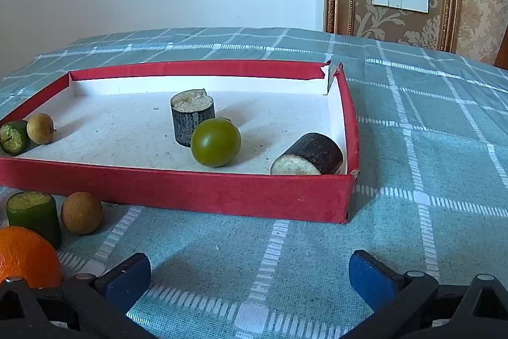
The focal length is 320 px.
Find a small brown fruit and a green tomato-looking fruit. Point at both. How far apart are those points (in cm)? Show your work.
Small brown fruit: pixel (82, 210), depth: about 16.8 cm
Green tomato-looking fruit: pixel (216, 138), depth: about 20.9 cm
Offset across the image: about 8.7 cm
Depth offset = 20.9 - 16.8 = 4.1 cm
Straight-line distance = sqrt(offset across the image^2 + depth offset^2) = sqrt(8.7^2 + 4.1^2) = 9.6 cm
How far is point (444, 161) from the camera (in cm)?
23.0
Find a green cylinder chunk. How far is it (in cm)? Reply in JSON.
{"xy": [32, 210], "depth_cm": 15.1}
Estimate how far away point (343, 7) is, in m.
0.731
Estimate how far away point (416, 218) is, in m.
0.182
